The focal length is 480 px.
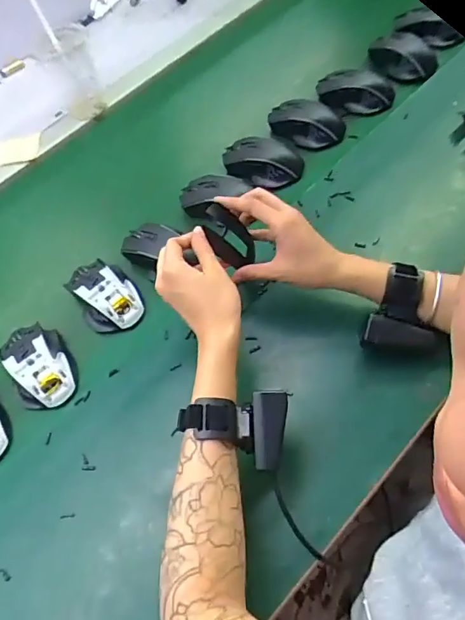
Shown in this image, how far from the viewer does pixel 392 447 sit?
481mm

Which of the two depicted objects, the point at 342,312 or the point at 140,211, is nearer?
the point at 342,312

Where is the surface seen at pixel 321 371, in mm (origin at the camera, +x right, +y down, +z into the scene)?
(97, 68, 523)

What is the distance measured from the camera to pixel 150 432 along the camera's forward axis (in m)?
0.517

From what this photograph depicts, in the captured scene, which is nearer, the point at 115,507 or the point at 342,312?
the point at 115,507

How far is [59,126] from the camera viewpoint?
2.760 ft

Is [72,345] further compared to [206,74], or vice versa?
[206,74]

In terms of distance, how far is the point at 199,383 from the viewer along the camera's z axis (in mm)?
422

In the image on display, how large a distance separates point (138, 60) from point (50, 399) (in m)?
0.864

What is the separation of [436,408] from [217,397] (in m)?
0.232

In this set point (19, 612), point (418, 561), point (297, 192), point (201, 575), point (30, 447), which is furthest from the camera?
point (297, 192)

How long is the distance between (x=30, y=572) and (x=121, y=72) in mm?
1040

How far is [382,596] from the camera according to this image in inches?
10.90

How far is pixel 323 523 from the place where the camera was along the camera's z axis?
0.454 metres

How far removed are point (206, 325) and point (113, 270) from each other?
208 millimetres

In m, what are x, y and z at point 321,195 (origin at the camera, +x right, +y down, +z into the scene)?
(0.123, -0.157, 0.661)

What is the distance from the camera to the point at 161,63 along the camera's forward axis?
939mm

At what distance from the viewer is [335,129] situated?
71.4 cm

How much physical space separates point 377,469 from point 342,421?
56 millimetres

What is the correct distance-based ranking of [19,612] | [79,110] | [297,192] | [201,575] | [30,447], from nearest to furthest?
[201,575] → [19,612] → [30,447] → [297,192] → [79,110]

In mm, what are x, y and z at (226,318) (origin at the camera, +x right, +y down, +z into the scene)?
(-6, 8, 449)

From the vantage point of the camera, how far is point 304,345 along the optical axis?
55.0 cm

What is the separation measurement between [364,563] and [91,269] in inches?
18.74
